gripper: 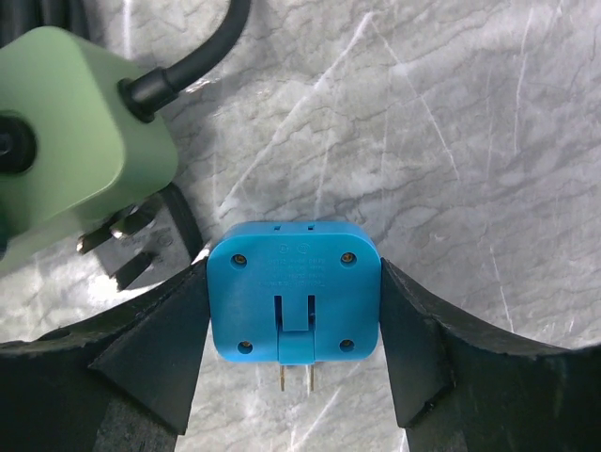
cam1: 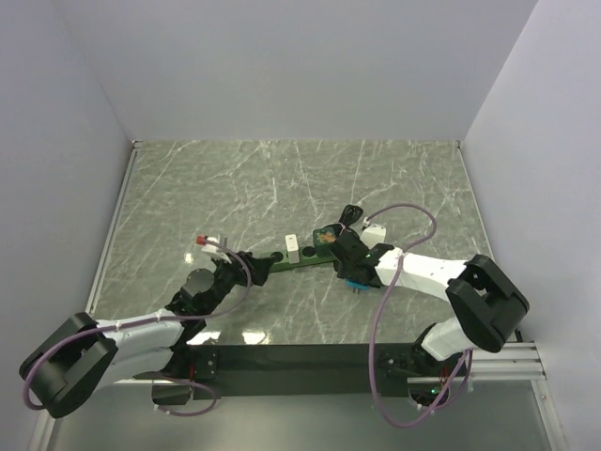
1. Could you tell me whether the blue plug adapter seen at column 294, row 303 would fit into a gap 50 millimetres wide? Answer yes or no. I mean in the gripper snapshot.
no
